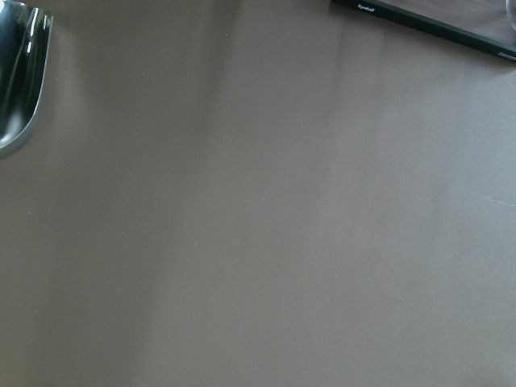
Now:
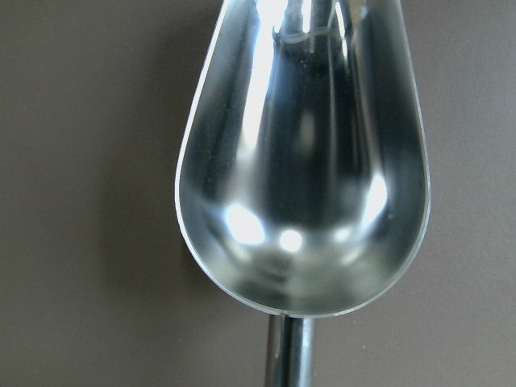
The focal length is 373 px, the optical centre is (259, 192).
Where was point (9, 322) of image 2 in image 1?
out of view
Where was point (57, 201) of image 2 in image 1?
out of view
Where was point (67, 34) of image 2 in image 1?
out of view
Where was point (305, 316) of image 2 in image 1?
out of view
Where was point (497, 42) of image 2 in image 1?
[133, 55]
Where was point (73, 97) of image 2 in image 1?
out of view
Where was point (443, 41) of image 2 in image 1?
[102, 49]
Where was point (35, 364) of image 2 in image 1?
out of view
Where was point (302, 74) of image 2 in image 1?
[1, 48]
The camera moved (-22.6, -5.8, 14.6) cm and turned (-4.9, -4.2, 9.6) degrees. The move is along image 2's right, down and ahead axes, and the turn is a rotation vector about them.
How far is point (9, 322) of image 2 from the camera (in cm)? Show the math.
Same point in image 1: out of view, so can't triangulate
Estimated depth ≈ 18.6 cm
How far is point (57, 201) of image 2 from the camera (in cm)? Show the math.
Same point in image 1: out of view, so can't triangulate
Estimated depth ≈ 18.3 cm
